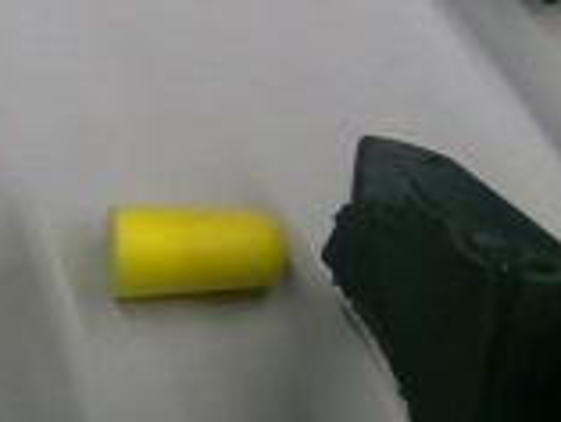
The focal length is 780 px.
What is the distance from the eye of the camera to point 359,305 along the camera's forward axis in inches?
4.39

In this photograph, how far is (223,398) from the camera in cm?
10.5

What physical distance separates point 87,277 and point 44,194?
0.57 inches

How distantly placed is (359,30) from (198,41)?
0.029 metres

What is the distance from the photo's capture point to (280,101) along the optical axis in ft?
0.424

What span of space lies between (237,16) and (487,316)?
80 millimetres

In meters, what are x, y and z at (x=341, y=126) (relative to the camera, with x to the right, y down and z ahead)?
(0.009, -0.014, 0.130)

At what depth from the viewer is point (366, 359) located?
11.3 centimetres

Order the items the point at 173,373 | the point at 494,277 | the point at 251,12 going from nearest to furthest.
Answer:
the point at 494,277, the point at 173,373, the point at 251,12

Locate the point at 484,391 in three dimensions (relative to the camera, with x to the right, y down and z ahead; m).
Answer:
(0.017, 0.015, 0.074)

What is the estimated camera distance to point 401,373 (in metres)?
0.087

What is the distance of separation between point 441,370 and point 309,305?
0.036 metres

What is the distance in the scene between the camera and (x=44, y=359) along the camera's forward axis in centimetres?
10.1

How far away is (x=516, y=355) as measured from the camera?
0.073 metres

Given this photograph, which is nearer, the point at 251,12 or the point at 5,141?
the point at 5,141

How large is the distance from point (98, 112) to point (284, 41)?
0.116 ft

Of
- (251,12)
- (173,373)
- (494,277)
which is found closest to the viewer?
(494,277)

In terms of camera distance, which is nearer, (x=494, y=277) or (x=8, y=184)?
(x=494, y=277)

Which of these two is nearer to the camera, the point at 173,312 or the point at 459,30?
the point at 173,312

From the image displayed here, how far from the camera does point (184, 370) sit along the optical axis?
0.346ft

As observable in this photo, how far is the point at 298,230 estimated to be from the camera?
11.9 centimetres

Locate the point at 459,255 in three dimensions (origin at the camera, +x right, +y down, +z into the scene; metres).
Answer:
(0.016, 0.004, 0.077)
